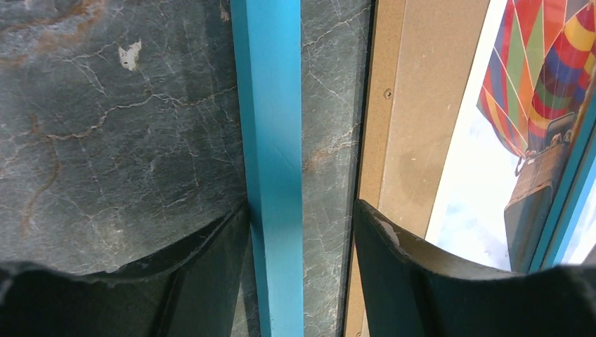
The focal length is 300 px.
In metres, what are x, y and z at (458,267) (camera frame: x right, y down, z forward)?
(0.037, 0.023, 0.071)

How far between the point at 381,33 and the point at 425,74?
4.0 cm

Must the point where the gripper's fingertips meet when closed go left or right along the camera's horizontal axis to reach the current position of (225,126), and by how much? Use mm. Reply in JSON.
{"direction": "left", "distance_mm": 32}

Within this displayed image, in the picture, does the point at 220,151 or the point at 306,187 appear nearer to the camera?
the point at 220,151

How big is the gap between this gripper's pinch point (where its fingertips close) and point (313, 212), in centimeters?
2.7

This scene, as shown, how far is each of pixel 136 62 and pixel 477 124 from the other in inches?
8.27

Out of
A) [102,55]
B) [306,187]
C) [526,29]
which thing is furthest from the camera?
[526,29]

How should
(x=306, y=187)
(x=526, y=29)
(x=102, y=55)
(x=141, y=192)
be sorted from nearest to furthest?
(x=102, y=55) < (x=141, y=192) < (x=306, y=187) < (x=526, y=29)

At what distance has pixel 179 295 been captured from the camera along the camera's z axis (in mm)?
68

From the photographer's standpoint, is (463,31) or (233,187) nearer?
(233,187)

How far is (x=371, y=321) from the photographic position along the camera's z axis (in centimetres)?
10.9

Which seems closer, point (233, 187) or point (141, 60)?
point (141, 60)

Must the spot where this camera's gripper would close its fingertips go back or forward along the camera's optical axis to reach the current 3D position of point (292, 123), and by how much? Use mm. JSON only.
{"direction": "back", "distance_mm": 23}

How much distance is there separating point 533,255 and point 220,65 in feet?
1.29

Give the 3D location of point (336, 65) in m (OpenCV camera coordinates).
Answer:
(0.016, -0.051, 0.150)

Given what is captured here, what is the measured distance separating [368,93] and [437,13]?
0.189ft

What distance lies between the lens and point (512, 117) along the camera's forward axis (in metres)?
0.23

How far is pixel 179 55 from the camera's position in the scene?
0.382 ft

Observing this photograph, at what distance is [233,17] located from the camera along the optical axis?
117 millimetres

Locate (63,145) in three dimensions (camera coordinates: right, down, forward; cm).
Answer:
(-8.6, -0.9, 10.8)

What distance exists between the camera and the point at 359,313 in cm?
22.5

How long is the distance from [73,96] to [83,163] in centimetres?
2.5

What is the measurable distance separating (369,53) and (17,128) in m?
0.15

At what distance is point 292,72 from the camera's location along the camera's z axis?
0.391 feet

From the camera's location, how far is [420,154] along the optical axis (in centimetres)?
19.5

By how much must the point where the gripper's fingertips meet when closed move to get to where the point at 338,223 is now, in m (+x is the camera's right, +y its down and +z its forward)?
(0.024, 0.015, 0.037)

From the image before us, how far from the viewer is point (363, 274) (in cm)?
12.2
